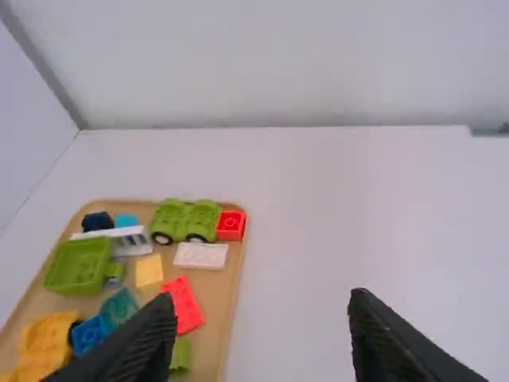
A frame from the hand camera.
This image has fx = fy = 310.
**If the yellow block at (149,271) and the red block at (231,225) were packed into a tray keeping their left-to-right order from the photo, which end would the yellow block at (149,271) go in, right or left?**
left

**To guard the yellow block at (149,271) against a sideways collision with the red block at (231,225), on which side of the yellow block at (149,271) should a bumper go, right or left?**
right

